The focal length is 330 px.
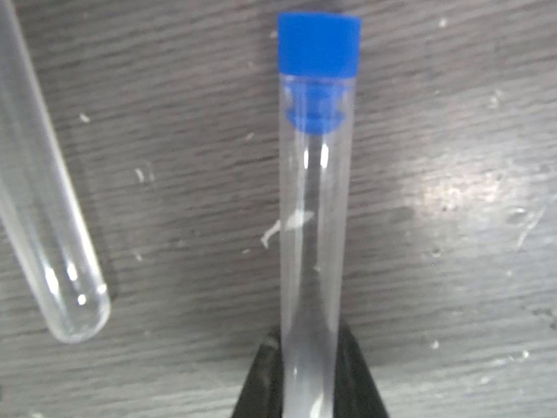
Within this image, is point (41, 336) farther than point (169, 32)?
Yes

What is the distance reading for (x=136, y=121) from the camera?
0.250 feet

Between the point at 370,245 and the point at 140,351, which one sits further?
the point at 140,351

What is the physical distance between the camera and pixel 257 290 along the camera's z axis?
0.092 meters

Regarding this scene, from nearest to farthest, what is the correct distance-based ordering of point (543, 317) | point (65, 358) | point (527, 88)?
point (527, 88) < point (543, 317) < point (65, 358)

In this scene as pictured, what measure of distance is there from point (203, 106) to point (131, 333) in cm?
6.6

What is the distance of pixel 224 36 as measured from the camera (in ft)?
0.219

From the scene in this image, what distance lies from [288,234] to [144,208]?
36 millimetres

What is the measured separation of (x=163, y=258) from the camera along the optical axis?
3.58 inches

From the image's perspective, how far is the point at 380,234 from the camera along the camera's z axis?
0.268ft

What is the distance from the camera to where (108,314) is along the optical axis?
9.9cm

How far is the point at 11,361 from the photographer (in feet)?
0.366

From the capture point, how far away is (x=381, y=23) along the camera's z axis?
6.2 cm

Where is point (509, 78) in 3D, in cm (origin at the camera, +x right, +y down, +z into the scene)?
(4.8, -2.6, 6.4)

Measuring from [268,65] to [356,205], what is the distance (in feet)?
0.119

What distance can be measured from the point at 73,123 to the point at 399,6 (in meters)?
0.076

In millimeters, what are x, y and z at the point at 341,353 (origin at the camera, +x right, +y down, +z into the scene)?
(16, 33, 86)

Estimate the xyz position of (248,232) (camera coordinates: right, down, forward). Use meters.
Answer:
(-0.007, 0.005, 0.085)

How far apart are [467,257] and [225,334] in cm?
6.8

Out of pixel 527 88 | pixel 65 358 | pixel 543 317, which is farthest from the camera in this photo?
pixel 65 358

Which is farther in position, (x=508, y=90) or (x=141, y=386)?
(x=141, y=386)

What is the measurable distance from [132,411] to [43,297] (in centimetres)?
4.7

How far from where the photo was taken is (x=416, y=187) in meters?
0.076
